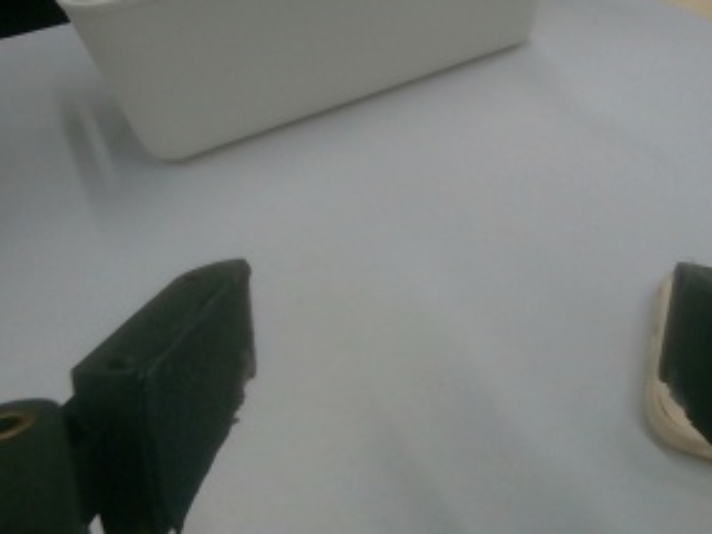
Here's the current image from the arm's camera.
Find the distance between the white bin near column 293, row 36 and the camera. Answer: 28.6 centimeters.
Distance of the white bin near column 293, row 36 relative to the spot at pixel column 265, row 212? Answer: 9.3 centimeters.
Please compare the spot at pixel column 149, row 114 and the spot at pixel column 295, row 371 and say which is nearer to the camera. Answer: The spot at pixel column 295, row 371.
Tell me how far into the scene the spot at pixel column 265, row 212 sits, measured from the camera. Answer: 28.3 centimeters.
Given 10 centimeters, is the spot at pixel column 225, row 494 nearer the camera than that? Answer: No.
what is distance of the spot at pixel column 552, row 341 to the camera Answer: 21.4 centimeters.
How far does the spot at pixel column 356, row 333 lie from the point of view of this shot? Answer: 23.0 centimeters.
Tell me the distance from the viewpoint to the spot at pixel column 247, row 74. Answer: 29.0 centimeters.
